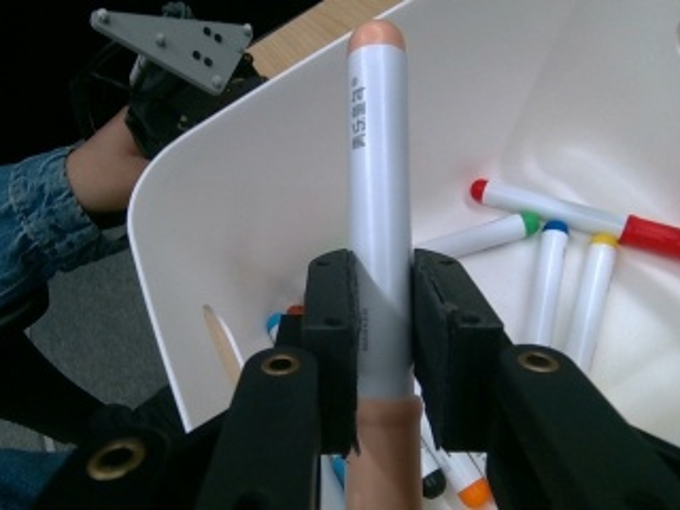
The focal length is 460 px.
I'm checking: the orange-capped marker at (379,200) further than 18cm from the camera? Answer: No
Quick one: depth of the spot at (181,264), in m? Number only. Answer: 0.192
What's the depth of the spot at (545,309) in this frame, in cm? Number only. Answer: 25.3
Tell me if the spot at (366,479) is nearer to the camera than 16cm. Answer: Yes
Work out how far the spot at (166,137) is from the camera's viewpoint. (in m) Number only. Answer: 0.292
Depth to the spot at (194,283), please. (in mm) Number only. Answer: 193
